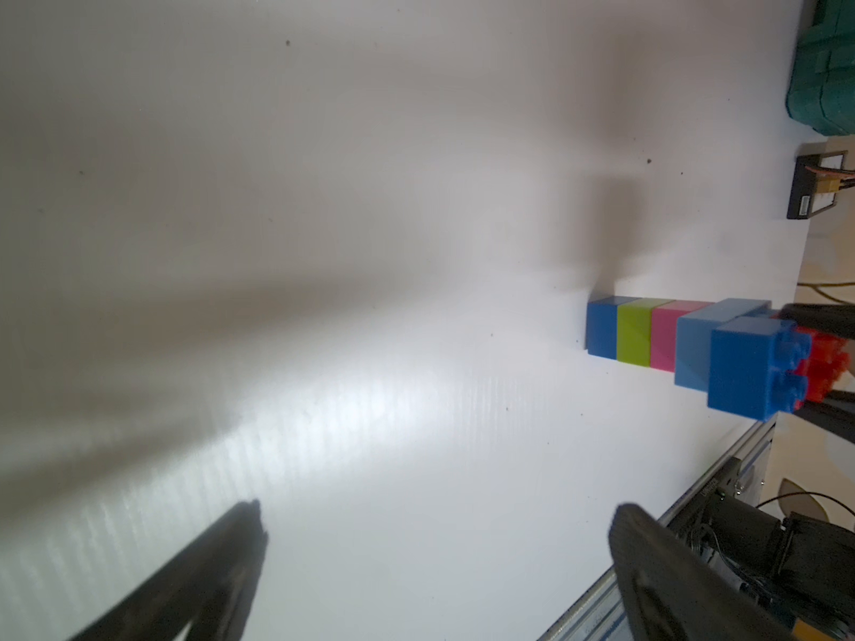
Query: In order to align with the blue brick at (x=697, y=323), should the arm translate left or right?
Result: right
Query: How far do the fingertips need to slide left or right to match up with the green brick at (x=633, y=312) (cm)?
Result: 11.0 cm to the right, roughly.
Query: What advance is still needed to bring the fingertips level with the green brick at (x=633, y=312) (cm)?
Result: Roughly 11.8 cm ahead of the tips.
